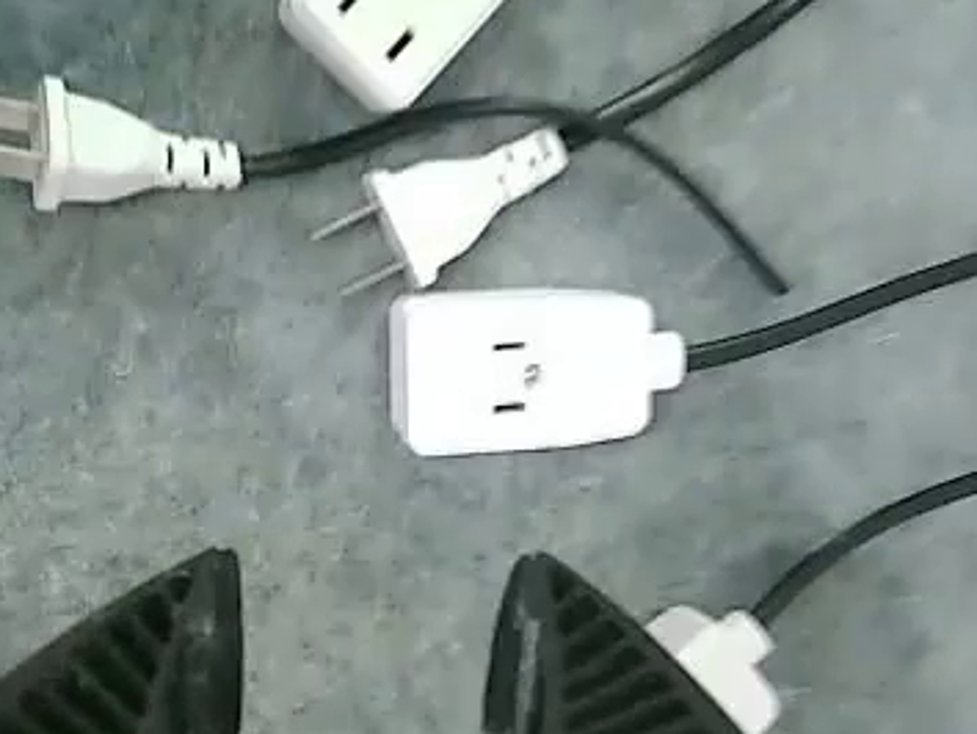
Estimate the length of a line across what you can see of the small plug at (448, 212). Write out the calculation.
Actual span ≈ 1.9 cm
Edge pixels: (408, 165), (473, 241)
Apparent span = √((473 - 408)² + (241 - 165)²) = 100 px
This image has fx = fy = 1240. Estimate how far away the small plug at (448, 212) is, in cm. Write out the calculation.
Depth = focal length · actual span / apparent span = 1240 · 1.9 / 100 = 23.6 cm
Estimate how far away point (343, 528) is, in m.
0.26
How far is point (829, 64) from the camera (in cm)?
24.9
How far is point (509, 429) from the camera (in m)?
0.24
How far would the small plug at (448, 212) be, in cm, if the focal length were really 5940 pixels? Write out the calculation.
Depth = focal length · actual span / apparent span = 5940 · 1.9 / 100 = 112.9 cm
